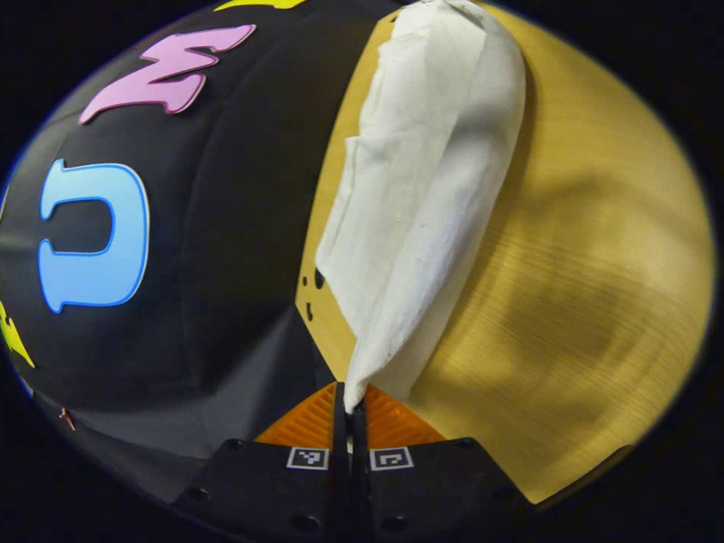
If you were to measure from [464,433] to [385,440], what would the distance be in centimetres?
14.8

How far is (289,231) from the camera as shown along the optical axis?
0.539 m

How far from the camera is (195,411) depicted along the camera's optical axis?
1.382 ft

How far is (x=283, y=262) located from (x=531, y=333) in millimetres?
538

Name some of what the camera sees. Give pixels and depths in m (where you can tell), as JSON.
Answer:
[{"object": "wooden table", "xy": [587, 264]}, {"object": "black cloth booth wall", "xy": [232, 226], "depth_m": 0.434}]

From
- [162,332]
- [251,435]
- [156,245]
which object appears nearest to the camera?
[156,245]

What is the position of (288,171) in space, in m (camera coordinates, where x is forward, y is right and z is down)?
(0.465, -0.157, -0.247)

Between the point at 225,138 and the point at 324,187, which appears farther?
the point at 324,187

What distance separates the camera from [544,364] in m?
0.118

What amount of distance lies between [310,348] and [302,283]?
0.726ft

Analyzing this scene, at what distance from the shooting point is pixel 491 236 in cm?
16.4

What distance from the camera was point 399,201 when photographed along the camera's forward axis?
269 millimetres

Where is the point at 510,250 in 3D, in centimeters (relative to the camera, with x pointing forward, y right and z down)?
(15.1, 10.7, -1.7)

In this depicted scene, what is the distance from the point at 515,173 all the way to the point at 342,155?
14.34 inches

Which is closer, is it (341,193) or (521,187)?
(521,187)

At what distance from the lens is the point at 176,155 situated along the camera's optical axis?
0.283 metres

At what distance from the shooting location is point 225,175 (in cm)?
37.2

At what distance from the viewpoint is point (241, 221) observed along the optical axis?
444 millimetres
